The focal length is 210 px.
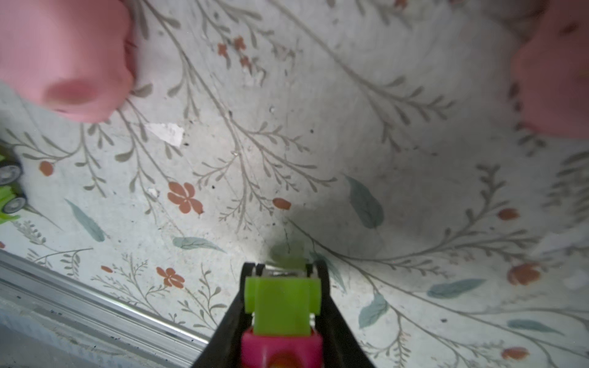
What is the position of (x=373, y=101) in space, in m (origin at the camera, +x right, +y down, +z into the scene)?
(0.030, -0.024, 0.069)

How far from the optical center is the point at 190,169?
93mm

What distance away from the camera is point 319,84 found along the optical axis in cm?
6.9

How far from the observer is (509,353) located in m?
0.11

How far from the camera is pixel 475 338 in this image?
0.358ft

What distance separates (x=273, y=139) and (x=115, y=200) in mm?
95

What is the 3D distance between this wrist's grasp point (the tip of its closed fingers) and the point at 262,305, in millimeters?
31

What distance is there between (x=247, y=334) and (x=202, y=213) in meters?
0.06

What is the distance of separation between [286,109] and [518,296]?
129 mm

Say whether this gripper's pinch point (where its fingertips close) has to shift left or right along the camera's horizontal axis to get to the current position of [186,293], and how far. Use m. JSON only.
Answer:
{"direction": "left", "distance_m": 0.064}

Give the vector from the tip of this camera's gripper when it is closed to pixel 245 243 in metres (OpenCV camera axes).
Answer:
(-0.019, -0.019, 0.014)

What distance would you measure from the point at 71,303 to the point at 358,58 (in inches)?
10.54

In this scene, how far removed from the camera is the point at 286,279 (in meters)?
0.07

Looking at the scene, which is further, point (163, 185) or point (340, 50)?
point (163, 185)

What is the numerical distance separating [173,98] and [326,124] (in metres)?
0.06

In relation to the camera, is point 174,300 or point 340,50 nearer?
point 340,50

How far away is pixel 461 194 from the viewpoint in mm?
77

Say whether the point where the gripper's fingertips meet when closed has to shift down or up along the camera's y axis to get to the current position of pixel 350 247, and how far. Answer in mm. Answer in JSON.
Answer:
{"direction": "up", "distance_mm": 20}

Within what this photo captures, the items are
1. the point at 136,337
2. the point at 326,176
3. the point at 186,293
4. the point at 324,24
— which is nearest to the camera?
the point at 324,24

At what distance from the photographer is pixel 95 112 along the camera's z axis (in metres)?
0.07

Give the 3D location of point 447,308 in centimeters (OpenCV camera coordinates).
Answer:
(8.2, 6.1, 10.3)

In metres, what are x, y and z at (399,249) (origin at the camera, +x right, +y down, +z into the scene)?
(0.052, 0.030, 0.093)

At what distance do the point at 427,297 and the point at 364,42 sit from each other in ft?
0.37

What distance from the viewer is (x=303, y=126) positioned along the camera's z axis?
0.250 ft

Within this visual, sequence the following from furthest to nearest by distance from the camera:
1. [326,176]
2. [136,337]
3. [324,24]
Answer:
[136,337] > [326,176] > [324,24]

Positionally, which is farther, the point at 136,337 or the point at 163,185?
the point at 136,337

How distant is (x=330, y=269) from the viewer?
0.346ft
